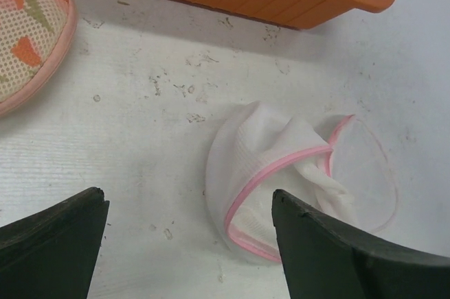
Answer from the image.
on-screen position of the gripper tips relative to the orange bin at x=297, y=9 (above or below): below
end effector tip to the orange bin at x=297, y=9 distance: 306 millimetres
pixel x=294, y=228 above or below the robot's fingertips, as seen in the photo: below
